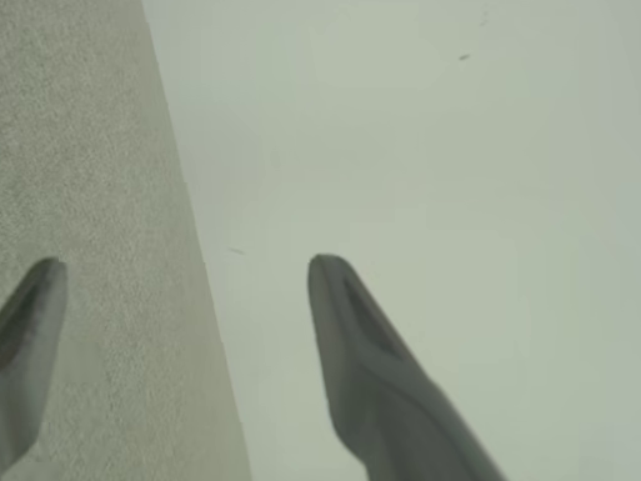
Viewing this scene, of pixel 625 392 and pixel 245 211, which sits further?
pixel 625 392

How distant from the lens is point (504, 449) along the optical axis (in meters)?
0.84

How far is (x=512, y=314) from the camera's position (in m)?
0.74

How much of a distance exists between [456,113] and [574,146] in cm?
12.1

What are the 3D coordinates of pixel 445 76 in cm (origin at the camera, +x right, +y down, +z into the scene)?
(11.3, -15.4, 61.7)

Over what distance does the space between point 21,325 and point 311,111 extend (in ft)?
1.83

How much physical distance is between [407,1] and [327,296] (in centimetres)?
53.8

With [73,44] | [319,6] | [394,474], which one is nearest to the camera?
[394,474]

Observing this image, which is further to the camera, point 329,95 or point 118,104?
point 329,95

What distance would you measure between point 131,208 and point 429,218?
434mm

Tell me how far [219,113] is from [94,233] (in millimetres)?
384

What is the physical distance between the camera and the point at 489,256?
709 mm

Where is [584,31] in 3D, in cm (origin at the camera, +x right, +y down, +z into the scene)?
(23.1, -18.7, 61.0)

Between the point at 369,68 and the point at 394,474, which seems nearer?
the point at 394,474

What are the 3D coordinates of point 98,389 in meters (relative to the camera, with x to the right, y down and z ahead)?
(-0.093, 0.063, 0.243)

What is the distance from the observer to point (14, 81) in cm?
20.0

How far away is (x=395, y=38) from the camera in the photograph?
0.60 meters

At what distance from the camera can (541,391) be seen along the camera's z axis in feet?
2.62

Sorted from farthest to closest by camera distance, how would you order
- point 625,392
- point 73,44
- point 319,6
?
point 625,392 > point 319,6 > point 73,44

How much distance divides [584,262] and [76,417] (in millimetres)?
618

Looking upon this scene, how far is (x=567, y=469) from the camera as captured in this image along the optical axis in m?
0.86

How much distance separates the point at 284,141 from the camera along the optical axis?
633 mm

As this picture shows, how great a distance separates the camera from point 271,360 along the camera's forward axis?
2.492 ft
